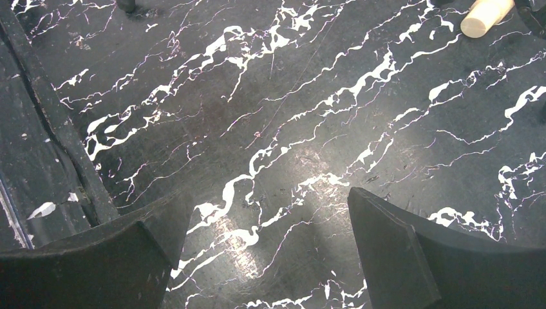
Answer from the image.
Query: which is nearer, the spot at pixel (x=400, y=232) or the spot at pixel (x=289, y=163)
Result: Going with the spot at pixel (x=400, y=232).
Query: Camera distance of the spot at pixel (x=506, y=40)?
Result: The spot at pixel (x=506, y=40) sits about 28.8 cm away.
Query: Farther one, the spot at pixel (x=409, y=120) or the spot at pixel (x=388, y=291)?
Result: The spot at pixel (x=409, y=120) is more distant.
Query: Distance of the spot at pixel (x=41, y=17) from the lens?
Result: Around 33.8 cm.
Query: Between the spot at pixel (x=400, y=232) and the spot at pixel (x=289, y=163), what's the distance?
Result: It's about 19.3 cm.
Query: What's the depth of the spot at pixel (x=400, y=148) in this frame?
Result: I'd say 27.4 cm.
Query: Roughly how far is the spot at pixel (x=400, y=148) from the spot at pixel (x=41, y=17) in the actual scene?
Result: About 44.5 cm, straight-line.
